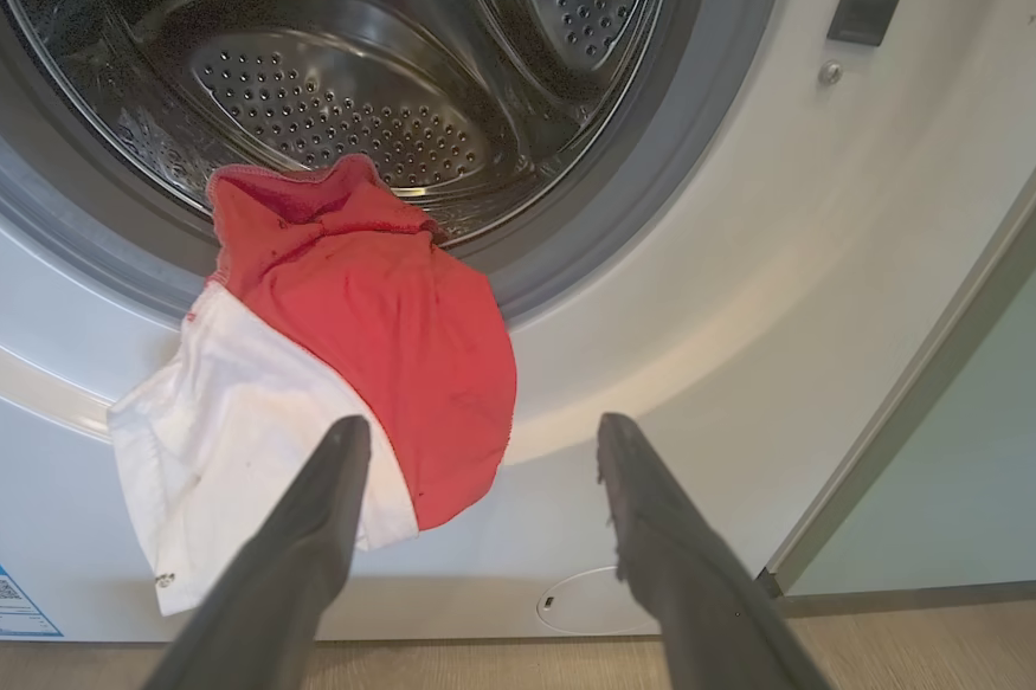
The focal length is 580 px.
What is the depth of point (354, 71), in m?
0.523
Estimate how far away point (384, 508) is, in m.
0.270
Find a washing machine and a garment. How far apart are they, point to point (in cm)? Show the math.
Washing machine: at (727, 144), depth ≈ 23.9 cm
Garment: at (343, 322), depth ≈ 25.1 cm
Offset across the image ≈ 17.7 cm
Depth offset = 25.1 - 23.9 = 1.2 cm
Straight-line distance = sqrt(offset across the image^2 + depth offset^2) = sqrt(17.7^2 + 1.2^2) = 17.7 cm
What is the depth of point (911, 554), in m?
0.438
